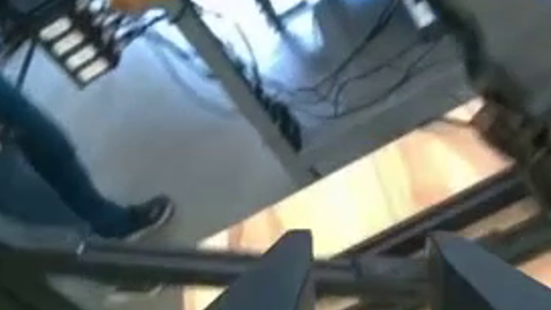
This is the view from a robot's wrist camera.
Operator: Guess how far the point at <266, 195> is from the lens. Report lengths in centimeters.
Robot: About 191.5 centimeters.
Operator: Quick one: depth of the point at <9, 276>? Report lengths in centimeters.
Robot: About 41.8 centimeters.
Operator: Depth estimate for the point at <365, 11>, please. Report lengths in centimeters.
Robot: About 215.1 centimeters.
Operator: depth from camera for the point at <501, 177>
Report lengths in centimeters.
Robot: About 51.1 centimeters.
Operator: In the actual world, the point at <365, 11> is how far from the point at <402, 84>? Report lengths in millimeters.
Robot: About 441 millimeters.
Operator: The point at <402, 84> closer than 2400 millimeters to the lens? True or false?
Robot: True.
